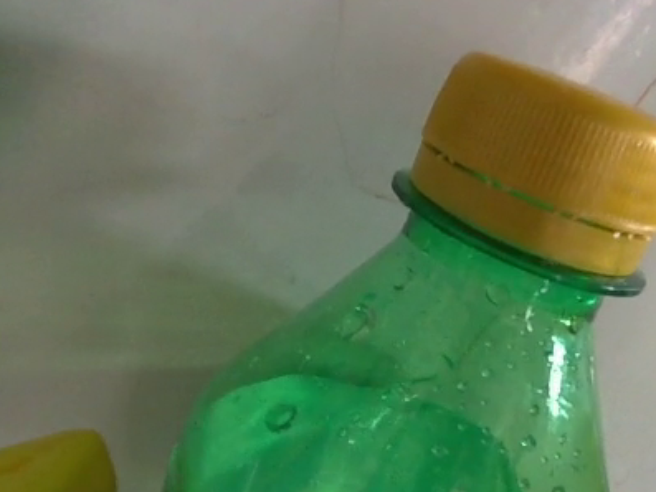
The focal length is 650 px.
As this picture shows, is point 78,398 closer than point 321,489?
No

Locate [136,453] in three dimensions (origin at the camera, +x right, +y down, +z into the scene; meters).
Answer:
(-0.035, 0.038, 0.125)

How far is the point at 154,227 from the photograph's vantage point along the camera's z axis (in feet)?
0.35

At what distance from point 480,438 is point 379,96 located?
5.5 cm

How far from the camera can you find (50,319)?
11.3 cm

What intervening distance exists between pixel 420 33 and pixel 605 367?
0.07m

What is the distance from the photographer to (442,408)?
7.0 centimetres

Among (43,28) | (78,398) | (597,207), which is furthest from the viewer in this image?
(78,398)

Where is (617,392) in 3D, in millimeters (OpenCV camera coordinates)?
(58, 29, 125)

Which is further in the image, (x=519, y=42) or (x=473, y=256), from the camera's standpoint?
(x=519, y=42)

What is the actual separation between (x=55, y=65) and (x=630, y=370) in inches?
4.50

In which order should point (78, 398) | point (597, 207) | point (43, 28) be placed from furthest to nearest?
1. point (78, 398)
2. point (43, 28)
3. point (597, 207)

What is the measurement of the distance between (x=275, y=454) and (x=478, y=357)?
25 millimetres

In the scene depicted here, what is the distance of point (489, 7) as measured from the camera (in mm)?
96

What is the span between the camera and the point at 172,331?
115 mm

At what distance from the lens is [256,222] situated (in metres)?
0.11

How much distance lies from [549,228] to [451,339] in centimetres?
1.6

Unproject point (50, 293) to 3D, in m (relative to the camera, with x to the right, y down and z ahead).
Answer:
(-0.045, 0.008, 0.112)

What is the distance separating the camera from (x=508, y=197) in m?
0.07

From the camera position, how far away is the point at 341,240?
110mm

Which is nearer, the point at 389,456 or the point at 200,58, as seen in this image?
the point at 389,456

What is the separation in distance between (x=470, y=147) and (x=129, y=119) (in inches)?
2.24

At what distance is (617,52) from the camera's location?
3.90 inches
